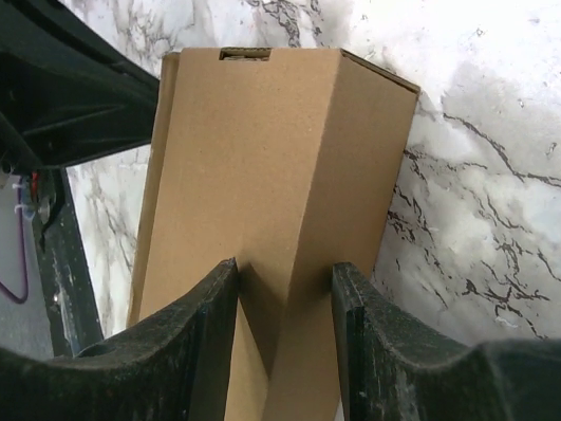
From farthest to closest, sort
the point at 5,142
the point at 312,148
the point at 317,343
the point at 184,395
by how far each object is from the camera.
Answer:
the point at 5,142 → the point at 317,343 → the point at 312,148 → the point at 184,395

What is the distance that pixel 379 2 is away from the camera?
0.563 feet

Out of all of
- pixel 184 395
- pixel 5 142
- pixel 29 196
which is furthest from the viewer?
pixel 29 196

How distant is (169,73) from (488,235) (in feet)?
0.483

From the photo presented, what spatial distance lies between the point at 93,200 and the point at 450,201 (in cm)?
34.5

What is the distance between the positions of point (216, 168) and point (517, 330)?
4.70 inches

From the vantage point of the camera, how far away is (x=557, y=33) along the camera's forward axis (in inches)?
4.85

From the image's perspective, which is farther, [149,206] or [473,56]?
[149,206]

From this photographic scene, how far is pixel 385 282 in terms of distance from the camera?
165mm

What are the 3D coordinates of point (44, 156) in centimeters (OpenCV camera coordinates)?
(-11.5, -2.7, 21.0)

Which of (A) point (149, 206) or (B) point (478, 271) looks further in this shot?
(A) point (149, 206)

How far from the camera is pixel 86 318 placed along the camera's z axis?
1.320 ft

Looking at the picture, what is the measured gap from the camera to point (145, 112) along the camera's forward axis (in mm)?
204

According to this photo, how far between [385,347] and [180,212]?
0.413ft

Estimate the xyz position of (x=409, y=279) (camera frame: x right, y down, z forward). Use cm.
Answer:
(5.0, 2.7, 15.7)

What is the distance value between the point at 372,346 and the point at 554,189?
0.089m

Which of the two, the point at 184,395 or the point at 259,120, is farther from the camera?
the point at 259,120

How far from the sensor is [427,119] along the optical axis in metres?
0.154

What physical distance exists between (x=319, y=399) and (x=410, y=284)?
0.058 metres

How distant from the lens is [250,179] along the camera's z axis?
0.481 feet

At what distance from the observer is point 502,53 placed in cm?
13.5

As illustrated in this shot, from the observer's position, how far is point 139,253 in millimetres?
206

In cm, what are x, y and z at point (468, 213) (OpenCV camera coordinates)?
(6.6, 0.1, 14.1)
